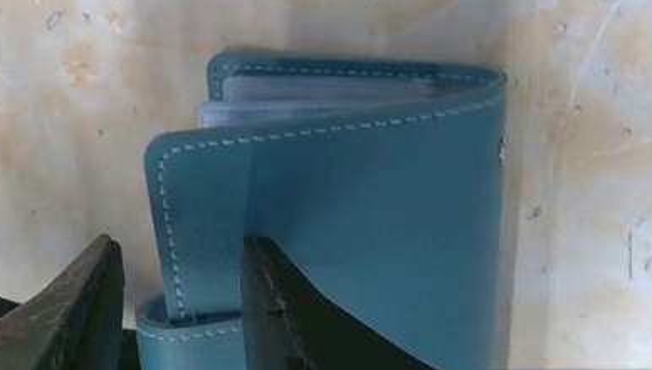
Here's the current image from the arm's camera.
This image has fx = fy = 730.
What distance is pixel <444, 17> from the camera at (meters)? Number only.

0.169

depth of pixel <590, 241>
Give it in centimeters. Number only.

17.9

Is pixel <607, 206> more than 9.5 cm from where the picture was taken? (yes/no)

Yes

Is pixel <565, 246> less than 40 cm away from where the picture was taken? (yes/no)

Yes

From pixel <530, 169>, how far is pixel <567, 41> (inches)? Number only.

1.2

